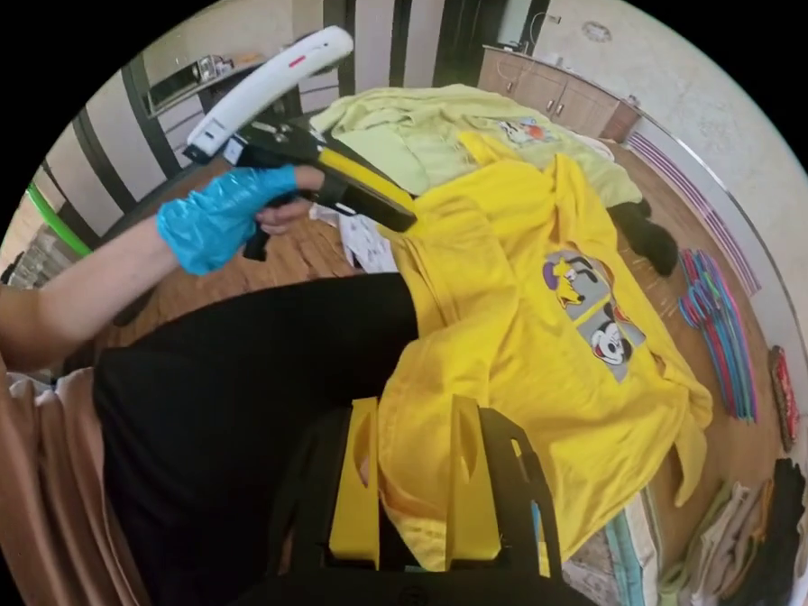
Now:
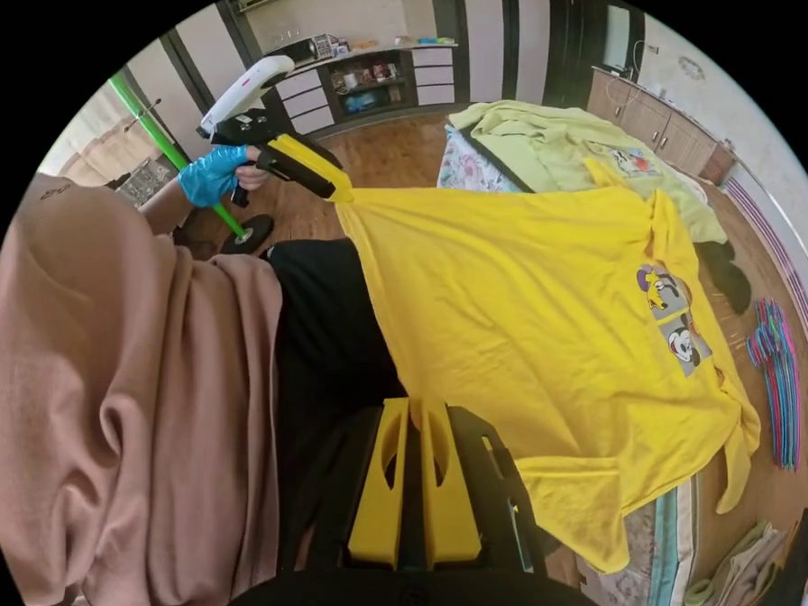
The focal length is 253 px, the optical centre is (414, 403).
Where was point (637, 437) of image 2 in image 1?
[567, 477]
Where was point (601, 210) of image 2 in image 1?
[488, 198]
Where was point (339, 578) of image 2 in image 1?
on the gripper
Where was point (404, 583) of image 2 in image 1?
on the gripper
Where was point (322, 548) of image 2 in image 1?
on the gripper
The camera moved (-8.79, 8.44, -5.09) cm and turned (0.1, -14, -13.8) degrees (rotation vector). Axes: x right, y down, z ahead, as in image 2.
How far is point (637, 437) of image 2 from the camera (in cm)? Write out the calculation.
Match in image 1: (567, 477)
Lens distortion: too large to triangulate
Depth by eye ≈ 24.7 cm
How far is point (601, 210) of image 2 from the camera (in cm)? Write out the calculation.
Match in image 1: (488, 198)
Lens distortion: too large to triangulate
Depth by eye ≈ 27.0 cm
